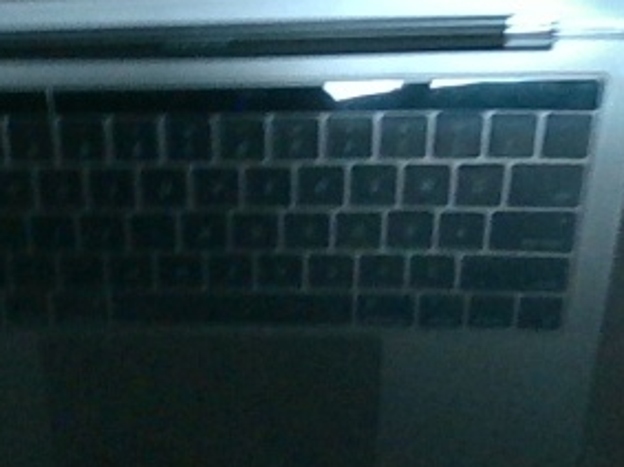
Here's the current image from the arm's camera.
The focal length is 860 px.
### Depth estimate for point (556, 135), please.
23.9 cm or so.

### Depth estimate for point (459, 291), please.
18.2 cm or so.

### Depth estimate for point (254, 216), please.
20.6 cm or so.

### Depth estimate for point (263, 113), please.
24.8 cm or so.

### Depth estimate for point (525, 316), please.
17.4 cm or so.

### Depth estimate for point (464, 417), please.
14.9 cm or so.

